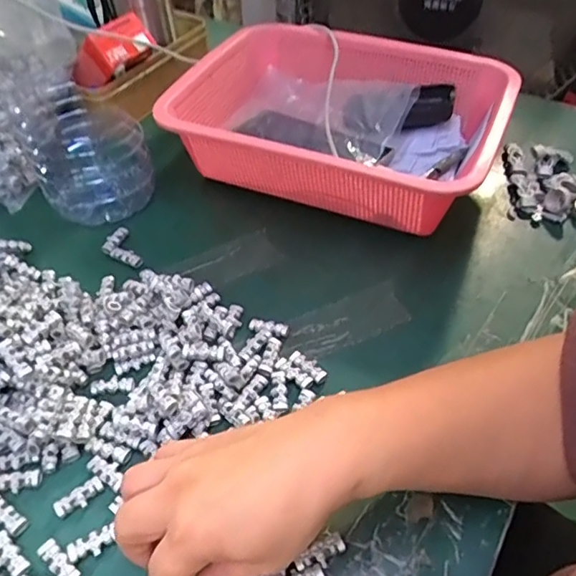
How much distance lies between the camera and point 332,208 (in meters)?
0.500

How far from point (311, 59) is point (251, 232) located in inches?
8.76

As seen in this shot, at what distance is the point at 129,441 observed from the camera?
35.9 cm

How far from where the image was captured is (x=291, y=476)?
255 millimetres

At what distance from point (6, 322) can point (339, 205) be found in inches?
11.24

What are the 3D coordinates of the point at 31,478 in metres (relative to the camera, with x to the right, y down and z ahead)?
(-0.163, 0.121, 0.347)

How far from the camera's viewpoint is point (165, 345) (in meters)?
0.400

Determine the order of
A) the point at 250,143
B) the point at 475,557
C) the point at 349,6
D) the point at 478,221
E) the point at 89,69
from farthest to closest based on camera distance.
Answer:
the point at 349,6, the point at 89,69, the point at 478,221, the point at 250,143, the point at 475,557

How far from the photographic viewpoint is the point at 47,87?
546 millimetres

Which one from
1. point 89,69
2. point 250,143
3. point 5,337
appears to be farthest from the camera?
point 89,69

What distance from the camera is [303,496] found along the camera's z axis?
0.256m

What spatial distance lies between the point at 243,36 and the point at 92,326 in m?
0.352

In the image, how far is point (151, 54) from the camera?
1.927 ft

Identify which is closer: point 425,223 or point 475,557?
point 475,557

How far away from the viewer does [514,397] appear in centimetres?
29.4

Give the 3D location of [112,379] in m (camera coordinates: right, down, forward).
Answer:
(-0.126, 0.066, 0.392)

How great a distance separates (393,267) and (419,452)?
8.62 inches

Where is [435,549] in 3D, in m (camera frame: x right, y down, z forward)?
(0.086, 0.152, 0.316)

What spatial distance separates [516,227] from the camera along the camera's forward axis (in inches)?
19.45

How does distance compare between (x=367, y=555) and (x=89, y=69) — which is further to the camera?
(x=89, y=69)

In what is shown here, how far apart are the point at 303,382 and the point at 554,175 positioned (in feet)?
1.091

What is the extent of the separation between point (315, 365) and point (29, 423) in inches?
7.70

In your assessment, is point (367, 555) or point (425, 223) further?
point (425, 223)
